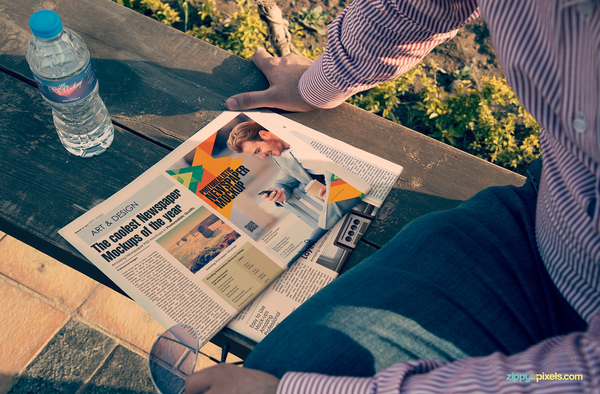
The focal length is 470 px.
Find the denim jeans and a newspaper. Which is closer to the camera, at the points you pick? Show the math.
Denim jeans: pixel (431, 297), depth ~ 47.2 cm
Newspaper: pixel (219, 220), depth ~ 60.5 cm
Compare the depths: 47.2 < 60.5
Closer to the camera: denim jeans
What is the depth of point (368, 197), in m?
0.631
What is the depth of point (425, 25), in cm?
55.4
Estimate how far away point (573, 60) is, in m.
0.388
